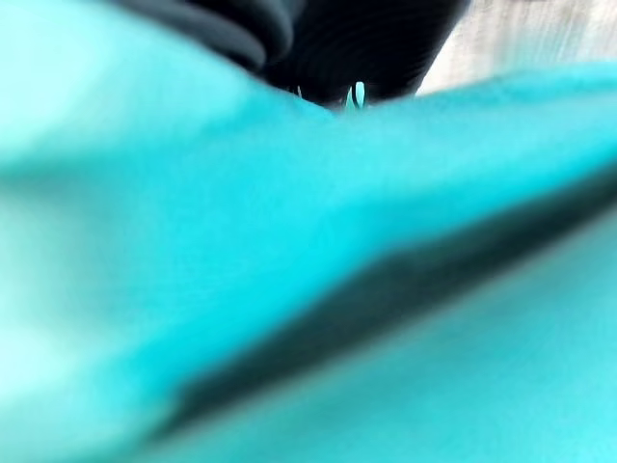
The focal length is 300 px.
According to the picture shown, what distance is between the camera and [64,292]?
7.0 cm

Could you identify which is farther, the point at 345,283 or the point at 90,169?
the point at 345,283

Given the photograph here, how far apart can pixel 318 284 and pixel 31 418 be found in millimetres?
77

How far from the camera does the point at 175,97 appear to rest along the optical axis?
0.222ft

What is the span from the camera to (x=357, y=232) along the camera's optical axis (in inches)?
3.42

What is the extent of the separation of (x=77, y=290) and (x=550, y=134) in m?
0.133

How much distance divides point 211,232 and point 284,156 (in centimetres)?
2.8

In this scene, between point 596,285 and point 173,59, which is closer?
point 173,59

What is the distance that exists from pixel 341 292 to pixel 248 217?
1.37 inches

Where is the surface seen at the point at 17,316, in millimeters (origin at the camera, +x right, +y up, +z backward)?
(-60, -15, -67)

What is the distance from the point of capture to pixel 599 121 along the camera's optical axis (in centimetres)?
9.0

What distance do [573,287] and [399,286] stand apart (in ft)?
0.157

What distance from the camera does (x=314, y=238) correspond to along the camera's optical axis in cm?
8.5

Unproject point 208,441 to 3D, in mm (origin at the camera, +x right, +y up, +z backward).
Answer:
(-22, -52, -81)

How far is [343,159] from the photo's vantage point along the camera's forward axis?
0.083m

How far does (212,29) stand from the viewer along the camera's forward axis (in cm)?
6.8

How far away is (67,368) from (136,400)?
0.062 ft

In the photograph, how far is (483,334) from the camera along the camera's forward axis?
0.085 meters

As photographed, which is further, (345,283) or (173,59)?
(345,283)

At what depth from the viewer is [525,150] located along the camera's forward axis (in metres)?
0.088

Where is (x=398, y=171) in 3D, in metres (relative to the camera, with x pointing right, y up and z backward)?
(0.029, 0.021, -0.085)
